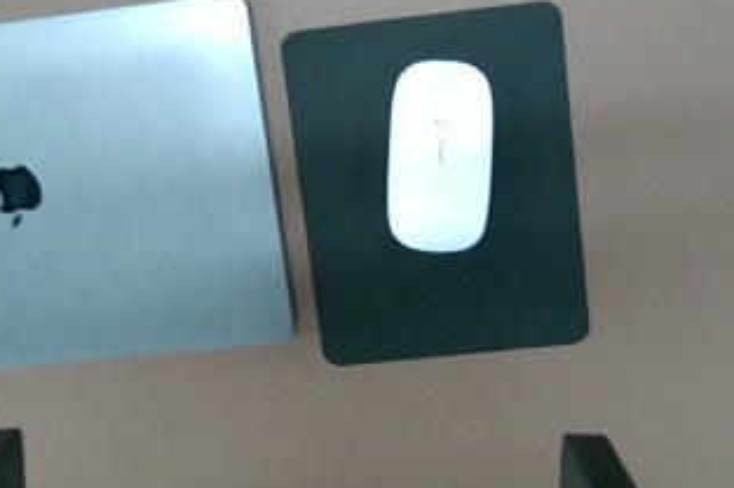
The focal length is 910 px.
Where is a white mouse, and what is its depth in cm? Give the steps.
Position in the image: (442, 99)
Opposite edges: (439, 62), (439, 252)
Span in the image = 252 - 62 = 190 px
Actual span ≈ 11.2 cm
Distance from the camera = focal length * actual span / span in the image = 910 * 11.2 / 190 = 53.6 cm
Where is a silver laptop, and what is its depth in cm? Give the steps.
Position in the image: (41, 188)
Opposite edges: (2, 25), (46, 362)
Span in the image = sqrt((46 - 2)^2 + (362 - 25)^2) = 340 px
Actual span ≈ 21.2 cm
Distance from the camera = focal length * actual span / span in the image = 910 * 21.2 / 340 = 56.7 cm
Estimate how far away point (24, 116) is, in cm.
54.3
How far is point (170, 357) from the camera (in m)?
0.571
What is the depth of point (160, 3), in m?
0.529
